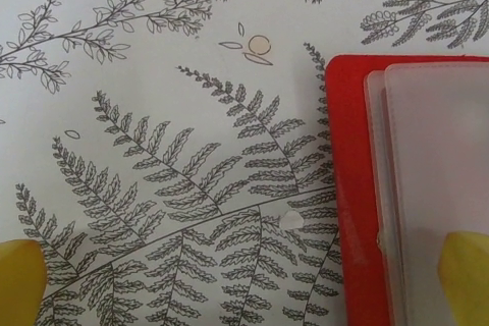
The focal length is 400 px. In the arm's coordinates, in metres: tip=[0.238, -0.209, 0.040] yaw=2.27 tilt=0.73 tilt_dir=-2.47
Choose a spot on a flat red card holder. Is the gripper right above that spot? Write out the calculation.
Flat red card holder: at (352, 172)
Going straight down, the gripper lands at: (238, 248)
Gap right in the picture ≈ 0.033 m
Gap up in the picture ≈ 0.021 m
Picture right, in the arm's axes = (cos(yaw), sin(yaw)) = (cos(2.27), sin(2.27)) = (-0.644, 0.765)
Picture up, in the arm's axes = (-sin(yaw), cos(yaw)) = (-0.765, -0.644)
Move = gap right · picture right + gap up · picture up = 0.033 · (-0.644, 0.765) + 0.021 · (-0.765, -0.644) = (-0.037, 0.012) m
Goal = tip + move = (0.238, -0.209) + (-0.037, 0.012) = (0.201, -0.197) m
Length of the move = √((-0.037)² + 0.012²) = 0.039 m
Lined up (within 0.02 m)? 0.039 ≥ 0.02, so no
